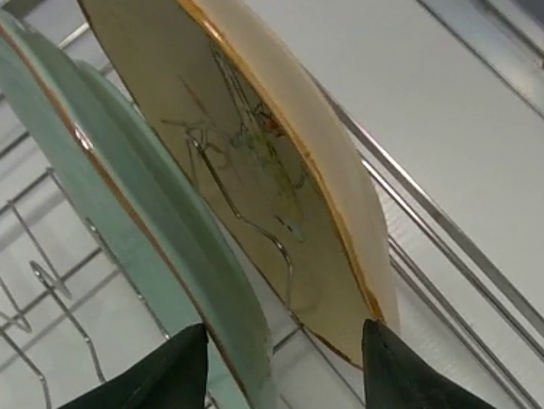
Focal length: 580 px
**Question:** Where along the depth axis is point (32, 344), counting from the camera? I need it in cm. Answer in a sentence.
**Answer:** It's about 34.3 centimetres away.

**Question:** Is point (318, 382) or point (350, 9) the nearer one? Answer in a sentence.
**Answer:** It's point (318, 382).

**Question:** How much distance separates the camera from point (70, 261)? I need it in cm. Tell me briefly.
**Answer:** 35.6 centimetres or so.

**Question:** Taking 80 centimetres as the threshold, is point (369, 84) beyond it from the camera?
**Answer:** No.

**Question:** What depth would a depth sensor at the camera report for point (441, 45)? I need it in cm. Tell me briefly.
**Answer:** 35.3 centimetres or so.

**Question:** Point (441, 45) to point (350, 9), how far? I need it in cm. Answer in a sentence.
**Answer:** I get 6.3 centimetres.

